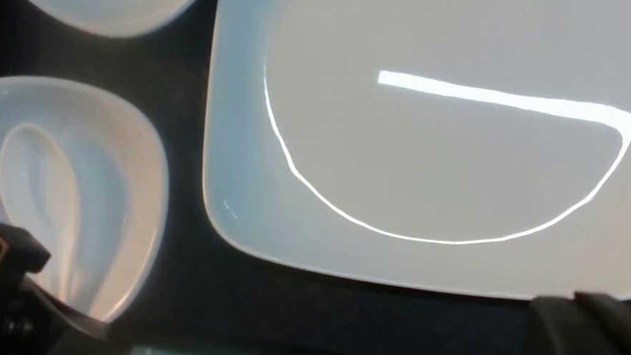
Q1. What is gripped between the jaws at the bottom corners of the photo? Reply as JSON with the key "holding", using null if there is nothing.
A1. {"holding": null}

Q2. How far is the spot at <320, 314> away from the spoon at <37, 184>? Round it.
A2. Somewhere around 0.16 m.

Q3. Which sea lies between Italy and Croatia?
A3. The Adriatic Sea

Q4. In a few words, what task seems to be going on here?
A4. Probably handling or arranging tableware

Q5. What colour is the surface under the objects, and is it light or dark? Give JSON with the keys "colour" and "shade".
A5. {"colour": "black", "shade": "dark"}

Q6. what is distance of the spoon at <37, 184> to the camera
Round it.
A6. That's 0.35 m.

